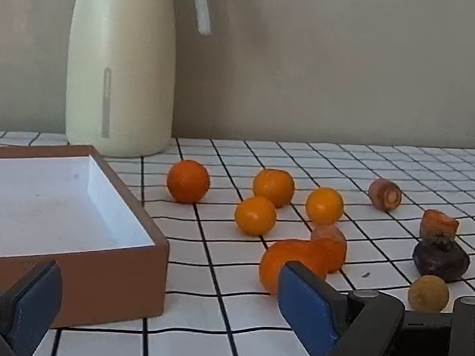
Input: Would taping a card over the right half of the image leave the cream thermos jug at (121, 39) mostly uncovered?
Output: Yes.
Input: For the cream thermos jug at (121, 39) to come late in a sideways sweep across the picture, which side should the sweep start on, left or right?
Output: Right.
